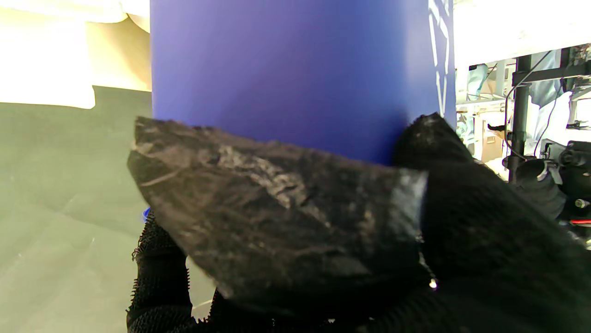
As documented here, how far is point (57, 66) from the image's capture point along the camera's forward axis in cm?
40.5

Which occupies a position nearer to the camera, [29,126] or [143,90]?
[29,126]

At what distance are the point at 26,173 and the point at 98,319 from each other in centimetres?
28.4

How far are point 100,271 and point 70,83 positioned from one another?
0.333 meters

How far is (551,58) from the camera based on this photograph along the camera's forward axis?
686 millimetres

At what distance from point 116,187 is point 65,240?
0.114 meters

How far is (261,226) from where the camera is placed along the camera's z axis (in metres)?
0.062

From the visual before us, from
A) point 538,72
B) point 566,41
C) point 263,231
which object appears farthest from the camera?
point 538,72

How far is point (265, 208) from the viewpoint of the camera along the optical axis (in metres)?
0.062

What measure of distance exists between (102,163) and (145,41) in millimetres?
251

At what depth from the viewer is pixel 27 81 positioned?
1.253ft

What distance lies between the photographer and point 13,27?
0.371m

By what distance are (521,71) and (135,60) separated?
1026mm

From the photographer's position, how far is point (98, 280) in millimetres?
455

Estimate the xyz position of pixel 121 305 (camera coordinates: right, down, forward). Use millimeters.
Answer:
(-325, 262, 484)

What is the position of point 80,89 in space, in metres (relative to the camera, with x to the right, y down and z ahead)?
(-0.357, -0.136, 0.425)

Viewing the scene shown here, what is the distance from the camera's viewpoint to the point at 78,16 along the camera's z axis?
41.5cm

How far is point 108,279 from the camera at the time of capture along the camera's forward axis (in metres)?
0.465

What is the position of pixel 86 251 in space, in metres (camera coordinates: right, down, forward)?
(-0.359, 0.145, 0.441)

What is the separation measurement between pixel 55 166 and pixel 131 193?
12.1 cm

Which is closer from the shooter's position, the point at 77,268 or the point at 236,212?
the point at 236,212

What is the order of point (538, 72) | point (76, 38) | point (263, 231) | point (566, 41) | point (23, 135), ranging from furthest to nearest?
1. point (538, 72)
2. point (566, 41)
3. point (76, 38)
4. point (23, 135)
5. point (263, 231)
